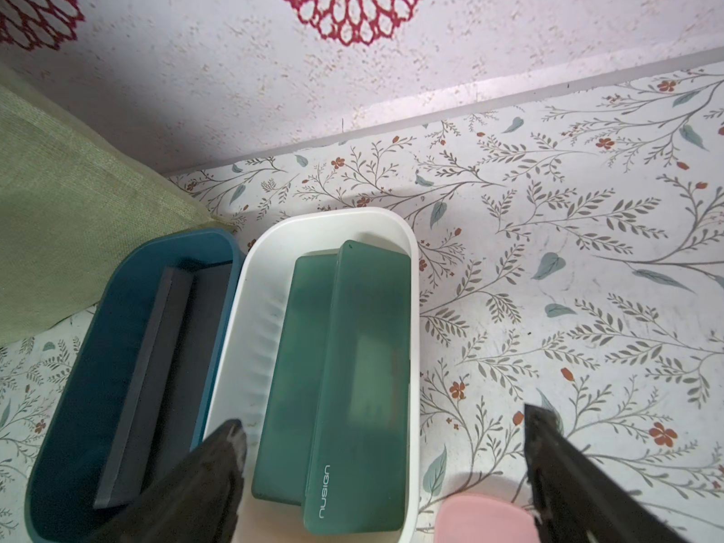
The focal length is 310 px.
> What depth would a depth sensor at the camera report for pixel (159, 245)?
about 35.2 centimeters
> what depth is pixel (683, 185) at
about 25.3 centimeters
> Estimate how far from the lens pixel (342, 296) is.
about 25.4 centimeters
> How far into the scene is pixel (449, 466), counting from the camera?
about 23.3 centimeters
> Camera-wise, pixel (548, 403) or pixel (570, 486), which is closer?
pixel (570, 486)
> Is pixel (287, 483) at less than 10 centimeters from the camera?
no
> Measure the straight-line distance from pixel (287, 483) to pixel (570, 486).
about 22.3 centimeters
